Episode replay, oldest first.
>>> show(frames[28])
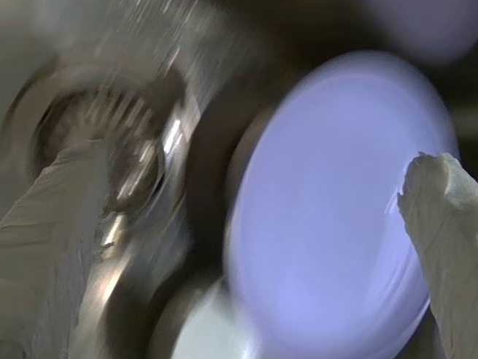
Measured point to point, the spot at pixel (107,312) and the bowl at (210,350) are three inches apart.
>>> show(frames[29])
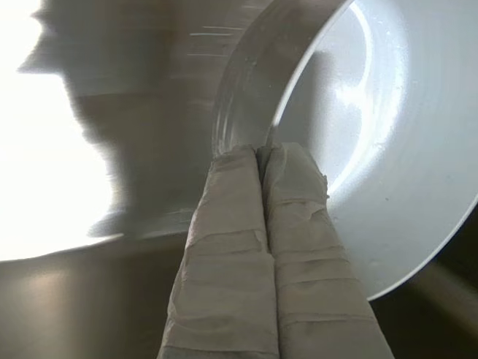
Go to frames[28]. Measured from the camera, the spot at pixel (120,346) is twelve inches away.
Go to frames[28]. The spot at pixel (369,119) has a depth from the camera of thirteen inches.
